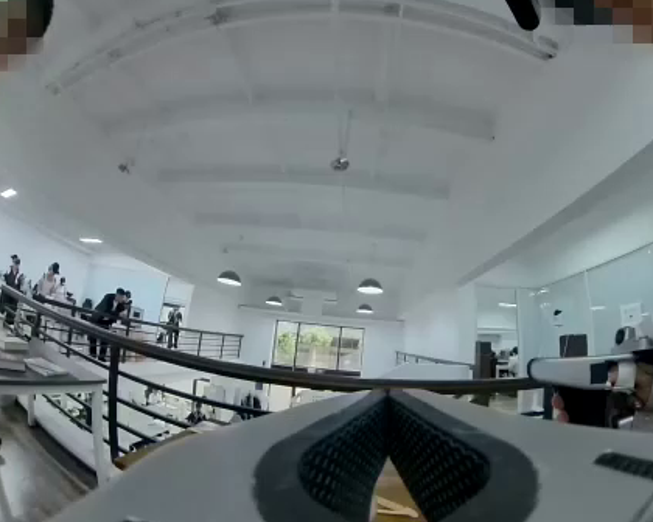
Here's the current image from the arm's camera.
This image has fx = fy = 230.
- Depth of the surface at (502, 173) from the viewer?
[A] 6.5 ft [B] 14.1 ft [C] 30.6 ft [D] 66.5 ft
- [A]
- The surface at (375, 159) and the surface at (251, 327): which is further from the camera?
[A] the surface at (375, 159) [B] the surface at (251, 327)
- [B]
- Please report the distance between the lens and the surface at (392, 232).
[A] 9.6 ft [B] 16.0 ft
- [B]
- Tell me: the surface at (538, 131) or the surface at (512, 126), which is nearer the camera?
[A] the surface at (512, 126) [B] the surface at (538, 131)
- [B]
